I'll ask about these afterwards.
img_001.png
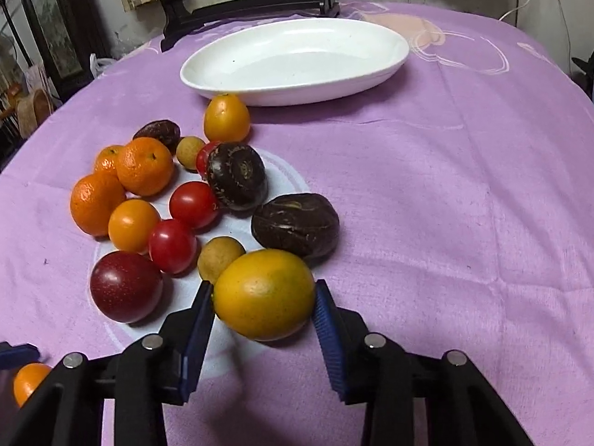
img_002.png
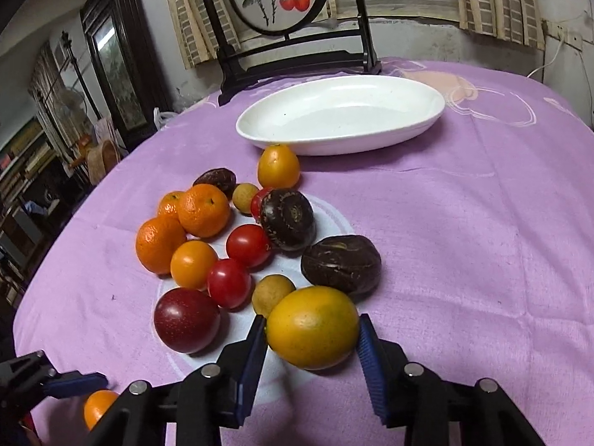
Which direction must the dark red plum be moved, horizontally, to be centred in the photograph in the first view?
Right
